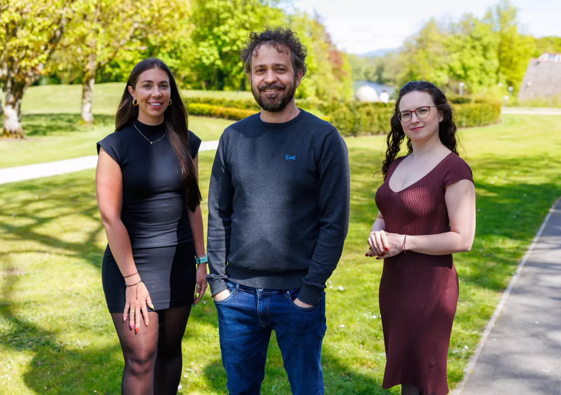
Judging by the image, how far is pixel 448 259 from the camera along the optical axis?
9.52 feet

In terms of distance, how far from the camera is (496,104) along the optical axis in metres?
32.1

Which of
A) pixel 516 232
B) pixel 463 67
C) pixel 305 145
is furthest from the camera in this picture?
pixel 463 67

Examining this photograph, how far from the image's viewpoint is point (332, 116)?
2380 centimetres

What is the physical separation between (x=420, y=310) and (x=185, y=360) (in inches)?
97.0

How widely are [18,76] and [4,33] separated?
2038 mm

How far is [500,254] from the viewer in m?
7.48

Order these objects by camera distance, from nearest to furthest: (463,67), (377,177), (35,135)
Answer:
(377,177) → (35,135) → (463,67)

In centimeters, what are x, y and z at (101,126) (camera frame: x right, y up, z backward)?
(-854, 340, -2505)

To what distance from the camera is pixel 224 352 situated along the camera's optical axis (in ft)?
9.07

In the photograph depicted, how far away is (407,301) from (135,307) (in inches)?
58.8

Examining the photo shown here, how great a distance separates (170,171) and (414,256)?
1.45 meters

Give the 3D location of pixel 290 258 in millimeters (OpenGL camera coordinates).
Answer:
(48, -302, -2580)

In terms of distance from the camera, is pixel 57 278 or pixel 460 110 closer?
pixel 57 278

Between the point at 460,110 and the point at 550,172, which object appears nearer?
the point at 550,172

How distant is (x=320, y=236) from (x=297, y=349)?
59 cm

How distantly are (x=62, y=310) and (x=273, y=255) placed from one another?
12.5 feet

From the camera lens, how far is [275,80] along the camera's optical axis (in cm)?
255

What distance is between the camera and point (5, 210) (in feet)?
32.1

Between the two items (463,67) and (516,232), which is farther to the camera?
(463,67)

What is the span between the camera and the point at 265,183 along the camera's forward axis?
102 inches

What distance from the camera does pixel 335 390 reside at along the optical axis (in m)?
4.06

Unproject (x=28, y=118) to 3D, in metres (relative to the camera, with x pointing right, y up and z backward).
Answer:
(-13.80, 4.32, -28.70)
